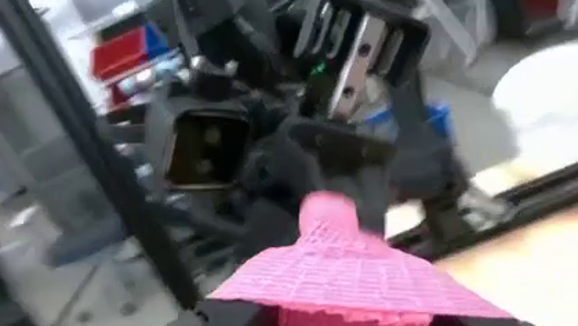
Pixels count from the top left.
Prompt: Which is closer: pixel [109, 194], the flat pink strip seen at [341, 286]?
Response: the flat pink strip seen at [341, 286]

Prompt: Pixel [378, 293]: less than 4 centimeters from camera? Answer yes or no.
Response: no

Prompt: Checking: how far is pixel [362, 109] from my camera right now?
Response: 22.5 centimeters

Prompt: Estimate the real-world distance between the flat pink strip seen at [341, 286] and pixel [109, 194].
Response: 49.9 centimeters

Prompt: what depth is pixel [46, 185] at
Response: 282.4 centimeters

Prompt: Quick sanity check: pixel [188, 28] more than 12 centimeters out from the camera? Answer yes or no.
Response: yes

